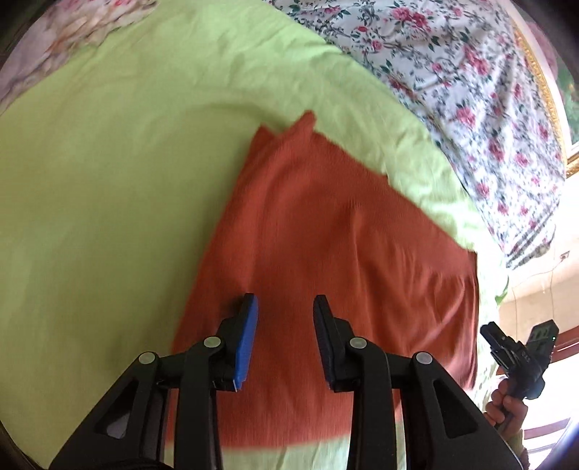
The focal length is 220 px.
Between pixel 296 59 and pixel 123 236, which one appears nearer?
pixel 123 236

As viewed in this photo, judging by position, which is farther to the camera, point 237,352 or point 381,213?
point 381,213

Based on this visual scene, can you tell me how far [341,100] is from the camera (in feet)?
0.703

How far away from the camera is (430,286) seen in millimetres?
248

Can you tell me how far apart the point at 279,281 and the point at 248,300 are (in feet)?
0.129

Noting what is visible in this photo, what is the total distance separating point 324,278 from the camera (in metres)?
0.161

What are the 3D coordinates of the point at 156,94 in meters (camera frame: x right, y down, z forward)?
(-0.126, -0.145, 0.154)

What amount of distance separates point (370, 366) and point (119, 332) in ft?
0.456

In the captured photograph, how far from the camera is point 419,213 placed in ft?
0.864

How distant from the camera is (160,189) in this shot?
0.140 meters

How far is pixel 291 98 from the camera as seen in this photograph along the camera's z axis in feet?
0.685

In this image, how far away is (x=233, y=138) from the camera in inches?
7.23

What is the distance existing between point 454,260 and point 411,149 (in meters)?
0.193

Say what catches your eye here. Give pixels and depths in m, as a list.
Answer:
- light green sheet (108, 180): 0.120 m
- rust-orange ribbed garment (318, 231): 0.176 m

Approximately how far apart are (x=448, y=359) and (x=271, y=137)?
35.7 centimetres

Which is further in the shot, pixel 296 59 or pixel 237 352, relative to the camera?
pixel 296 59

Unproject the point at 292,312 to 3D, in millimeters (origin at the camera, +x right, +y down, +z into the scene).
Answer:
(5, 46, 141)

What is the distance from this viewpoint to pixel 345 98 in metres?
0.214
